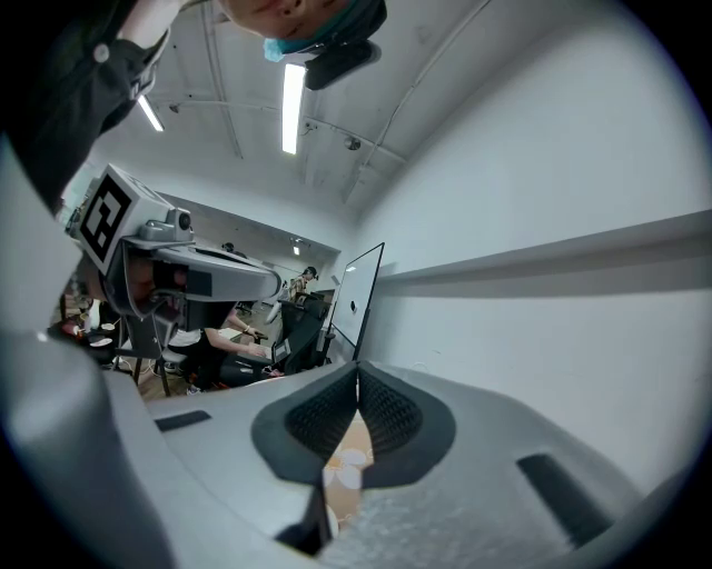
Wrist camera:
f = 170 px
Kindly provide the distance between the surface at 408,332 and the surface at 230,330. Report lengths in centimeters. 252 cm
How far is the surface at 296,348 from me, looking through this camera? Report lengths in centimeters. 122 cm
Tell me how far into the scene the surface at 244,167 sits, measured from the camera. Report lengths in centimeters. 273 cm
Checking: how far is the surface at 217,177 from my camera right now? Report lengths in centimeters. 255 cm
depth from camera for the surface at 267,172
Report lengths in centimeters. 288 cm
What's the depth of the surface at 408,332 in this frame? Report lengths in centimeters. 121 cm
I need to know if the surface at 230,330 is closer than 100 cm to the camera. no
